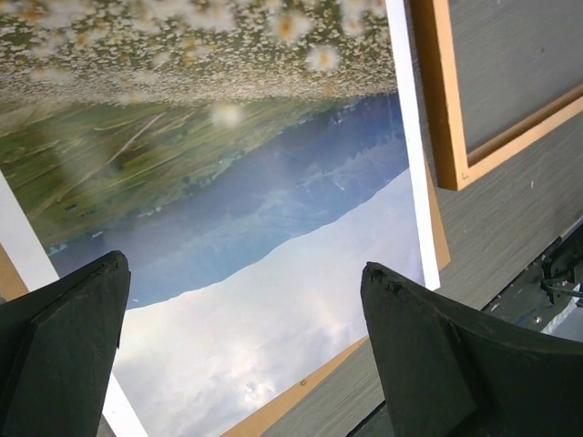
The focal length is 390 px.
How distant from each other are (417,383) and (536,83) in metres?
0.410

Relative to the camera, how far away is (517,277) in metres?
0.477

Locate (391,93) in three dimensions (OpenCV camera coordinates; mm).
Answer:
(75, -95, 305)

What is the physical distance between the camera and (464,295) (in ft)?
1.390

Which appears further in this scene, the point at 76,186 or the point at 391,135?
the point at 391,135

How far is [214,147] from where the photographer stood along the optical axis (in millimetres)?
239

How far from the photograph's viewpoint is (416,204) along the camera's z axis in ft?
1.142

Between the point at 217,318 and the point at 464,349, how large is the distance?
0.209 meters

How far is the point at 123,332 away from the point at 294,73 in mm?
197

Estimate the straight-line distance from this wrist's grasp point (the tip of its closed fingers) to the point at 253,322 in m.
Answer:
0.147

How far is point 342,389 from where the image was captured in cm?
35.6

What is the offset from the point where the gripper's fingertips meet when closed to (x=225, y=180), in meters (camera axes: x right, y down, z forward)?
(-0.025, -0.043, 0.100)

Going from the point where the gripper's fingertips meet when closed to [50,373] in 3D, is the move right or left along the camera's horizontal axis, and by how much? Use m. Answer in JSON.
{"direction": "left", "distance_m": 0.037}

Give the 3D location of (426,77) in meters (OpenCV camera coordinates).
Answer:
(0.106, -0.111, 0.320)

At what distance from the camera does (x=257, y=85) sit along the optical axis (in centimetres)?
24.5

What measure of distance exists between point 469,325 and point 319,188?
20.7 centimetres

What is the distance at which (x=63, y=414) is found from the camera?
0.295 feet

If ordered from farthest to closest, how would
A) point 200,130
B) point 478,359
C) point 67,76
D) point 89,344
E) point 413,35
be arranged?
1. point 413,35
2. point 200,130
3. point 67,76
4. point 89,344
5. point 478,359

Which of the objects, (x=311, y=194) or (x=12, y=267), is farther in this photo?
(x=311, y=194)

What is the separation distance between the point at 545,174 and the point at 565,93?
8.6cm

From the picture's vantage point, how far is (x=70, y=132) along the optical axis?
0.197m

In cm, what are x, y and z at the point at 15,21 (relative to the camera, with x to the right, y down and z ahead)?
(-13.1, -9.4, 17.4)

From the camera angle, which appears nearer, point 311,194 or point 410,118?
point 311,194

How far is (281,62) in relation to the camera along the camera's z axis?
25.0cm

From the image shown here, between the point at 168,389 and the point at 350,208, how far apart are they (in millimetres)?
184

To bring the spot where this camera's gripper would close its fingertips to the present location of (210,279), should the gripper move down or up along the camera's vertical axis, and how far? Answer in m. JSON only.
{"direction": "down", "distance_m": 0.022}

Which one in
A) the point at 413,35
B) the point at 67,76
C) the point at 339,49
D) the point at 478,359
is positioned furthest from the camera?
the point at 413,35
